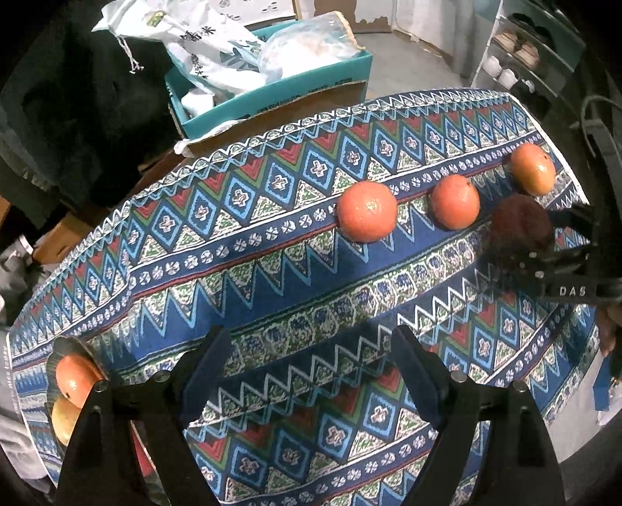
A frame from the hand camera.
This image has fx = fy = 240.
(1) Give me the depth of the patterned tablecloth at 295,272.
Solution: roughly 179 millimeters
(2) For this image, determine the depth of pixel 299,324.
Solution: roughly 167 millimeters
(3) Out of pixel 193,276 and pixel 163,92, which is closer in?
Solution: pixel 193,276
(4) What's the distance to pixel 383,347 from the camera position?
Solution: roughly 163 millimeters
(5) How far is pixel 105,243 away from the patterned tablecloth at 295,272?
Solution: roughly 216 millimeters
(6) Depth reading at pixel 255,237?
Solution: roughly 186 millimeters
